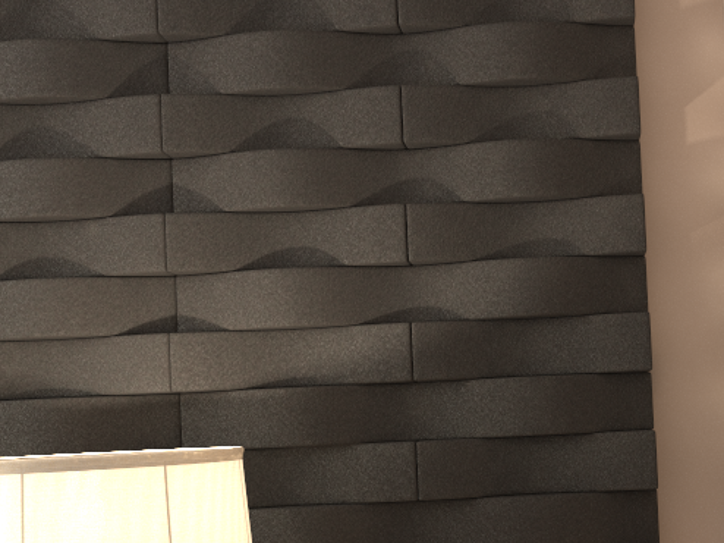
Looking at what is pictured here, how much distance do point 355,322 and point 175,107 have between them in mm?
464

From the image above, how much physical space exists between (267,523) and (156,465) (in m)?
0.54

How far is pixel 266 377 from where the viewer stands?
224cm

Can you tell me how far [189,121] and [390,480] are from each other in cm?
69

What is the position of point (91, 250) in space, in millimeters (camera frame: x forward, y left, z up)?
(2304, 442, 31)

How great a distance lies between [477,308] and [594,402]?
0.25 metres

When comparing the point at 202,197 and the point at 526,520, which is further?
the point at 202,197

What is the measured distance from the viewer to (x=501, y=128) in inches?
87.5

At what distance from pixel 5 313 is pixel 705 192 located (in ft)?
3.92

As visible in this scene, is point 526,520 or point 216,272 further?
point 216,272

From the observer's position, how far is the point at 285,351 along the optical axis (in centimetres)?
224

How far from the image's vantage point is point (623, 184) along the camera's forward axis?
218 cm

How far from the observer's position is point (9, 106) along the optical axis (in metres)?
2.36

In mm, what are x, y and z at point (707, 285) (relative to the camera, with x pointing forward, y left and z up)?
(2190, -595, -20)

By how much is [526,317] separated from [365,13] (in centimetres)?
58

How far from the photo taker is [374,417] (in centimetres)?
220

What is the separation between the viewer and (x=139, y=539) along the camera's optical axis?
1.65 meters

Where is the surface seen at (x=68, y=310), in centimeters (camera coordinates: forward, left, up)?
(227, 47, -7)

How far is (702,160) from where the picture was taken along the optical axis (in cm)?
222

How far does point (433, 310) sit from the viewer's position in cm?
221
